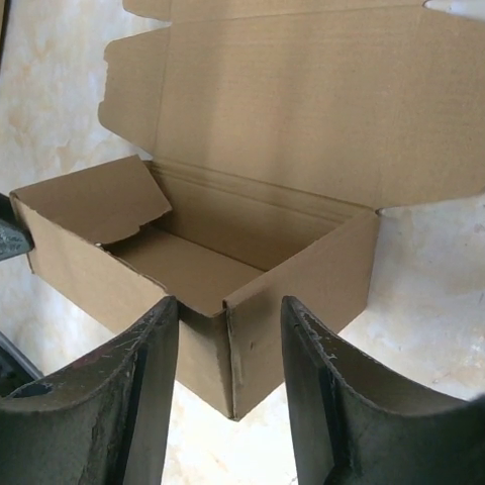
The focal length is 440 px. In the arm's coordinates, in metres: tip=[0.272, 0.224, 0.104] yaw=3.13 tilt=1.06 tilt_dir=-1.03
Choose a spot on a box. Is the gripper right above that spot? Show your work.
Box: pixel (308, 108)
Going straight down, the gripper lands at: (230, 305)
Gap right in the image ≈ -0.026 m (measured parallel to the ground, though from here the point appears right of the landing spot)
Gap up in the image ≈ 0.089 m
Image right, in the arm's axes = (cos(yaw), sin(yaw)) = (cos(3.13), sin(3.13)) = (-1.000, 0.012)
Image up, in the arm's axes = (-sin(yaw), cos(yaw)) = (-0.012, -1.000)
Move = gap right × image right + gap up × image up = -0.026 × (-1.000, 0.012) + 0.089 × (-0.012, -1.000) = (0.025, -0.089) m
Target = tip + move = (0.272, 0.224) + (0.025, -0.089) = (0.297, 0.135) m
Length of the move = √(0.025² + (-0.089)²) = 0.092 m
Lined up (within 0.02 m)? 0.092 ≥ 0.02, so no
